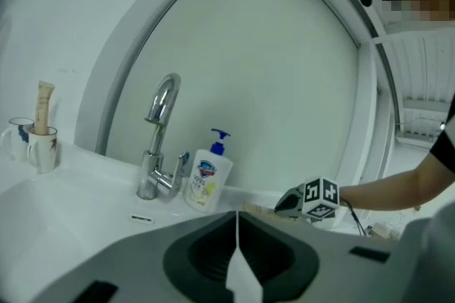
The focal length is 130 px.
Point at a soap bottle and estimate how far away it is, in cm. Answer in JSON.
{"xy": [206, 180], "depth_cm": 27.2}
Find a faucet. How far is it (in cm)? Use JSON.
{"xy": [159, 138], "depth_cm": 23.1}
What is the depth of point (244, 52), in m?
0.467
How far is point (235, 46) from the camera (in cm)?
44.6
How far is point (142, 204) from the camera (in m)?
0.223
